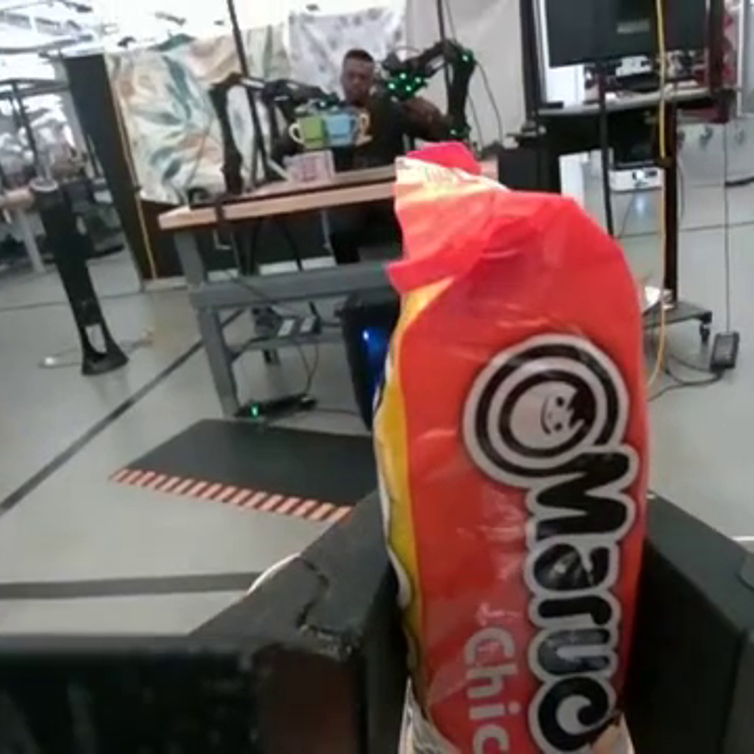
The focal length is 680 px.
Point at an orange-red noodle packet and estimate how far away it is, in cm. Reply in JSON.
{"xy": [518, 482], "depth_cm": 7.1}
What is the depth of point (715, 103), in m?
2.31
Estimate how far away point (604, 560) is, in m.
0.07
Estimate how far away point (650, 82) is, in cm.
237.5
